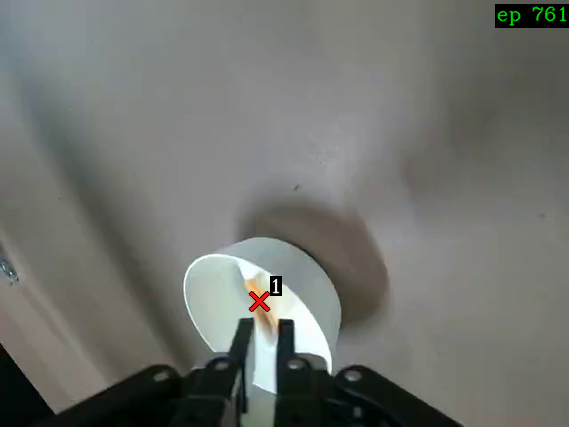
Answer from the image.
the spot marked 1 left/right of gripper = left
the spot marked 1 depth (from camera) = 25.6 centimetres
